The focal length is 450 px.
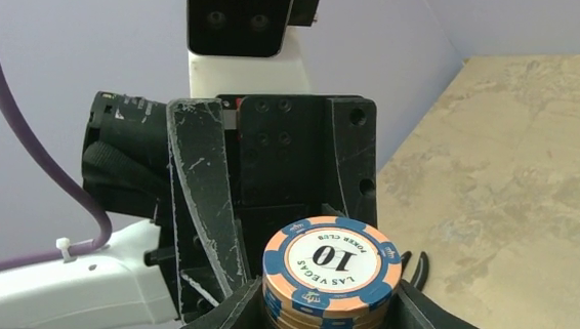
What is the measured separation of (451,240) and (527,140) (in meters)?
0.180

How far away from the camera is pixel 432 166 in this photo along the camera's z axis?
2.305ft

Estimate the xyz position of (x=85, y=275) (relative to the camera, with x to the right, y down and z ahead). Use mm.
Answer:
(-132, 72, 301)

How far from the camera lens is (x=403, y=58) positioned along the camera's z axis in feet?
2.635

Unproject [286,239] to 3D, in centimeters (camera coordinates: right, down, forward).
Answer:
(-0.1, 2.2, 13.0)

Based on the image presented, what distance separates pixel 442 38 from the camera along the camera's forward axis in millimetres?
833

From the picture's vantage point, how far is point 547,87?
2.076ft

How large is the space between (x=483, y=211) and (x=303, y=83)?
1.453 ft

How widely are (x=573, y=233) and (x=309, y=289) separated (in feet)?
1.528

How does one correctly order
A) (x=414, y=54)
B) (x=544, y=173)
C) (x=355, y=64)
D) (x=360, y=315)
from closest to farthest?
(x=360, y=315) → (x=544, y=173) → (x=355, y=64) → (x=414, y=54)

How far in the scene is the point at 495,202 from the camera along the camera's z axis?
1.854ft

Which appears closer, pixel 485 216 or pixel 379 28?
pixel 485 216

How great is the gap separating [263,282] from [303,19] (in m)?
0.125

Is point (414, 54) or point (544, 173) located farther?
point (414, 54)

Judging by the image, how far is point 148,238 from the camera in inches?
12.67

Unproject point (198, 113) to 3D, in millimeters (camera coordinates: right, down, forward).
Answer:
(-36, -21, 184)

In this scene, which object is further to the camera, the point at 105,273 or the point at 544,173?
the point at 544,173

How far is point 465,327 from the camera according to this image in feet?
0.291

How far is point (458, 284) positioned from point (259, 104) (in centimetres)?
43.2

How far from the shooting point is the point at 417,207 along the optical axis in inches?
26.18

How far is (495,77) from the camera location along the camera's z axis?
29.07 inches

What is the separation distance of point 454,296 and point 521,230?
114 millimetres

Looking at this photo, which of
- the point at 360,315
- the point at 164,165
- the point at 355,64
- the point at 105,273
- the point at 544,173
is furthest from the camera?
the point at 355,64
